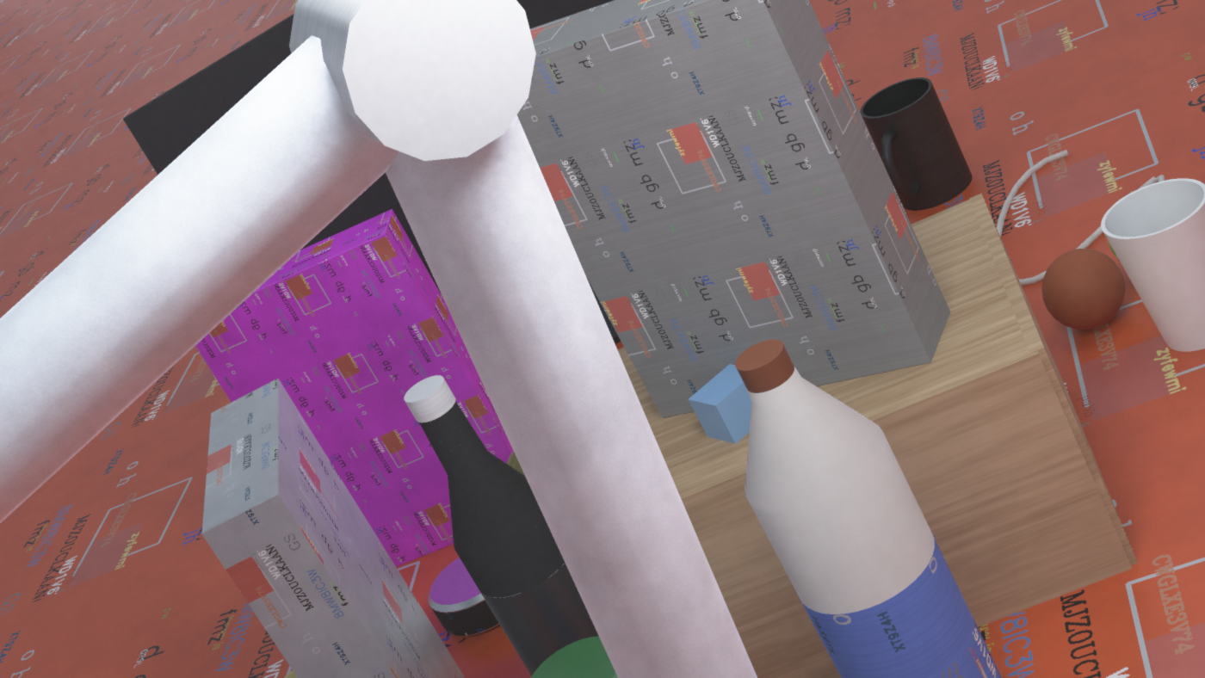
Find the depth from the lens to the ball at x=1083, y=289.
Depth: 5.2 feet.

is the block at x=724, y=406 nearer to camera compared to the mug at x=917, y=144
yes

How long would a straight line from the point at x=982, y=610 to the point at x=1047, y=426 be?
I'd say 0.5 feet.

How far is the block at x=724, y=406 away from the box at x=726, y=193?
Estimated: 0.5 feet.

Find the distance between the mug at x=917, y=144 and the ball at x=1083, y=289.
Looks like 1.2 feet.

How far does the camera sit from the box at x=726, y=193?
Its depth is about 4.3 feet.

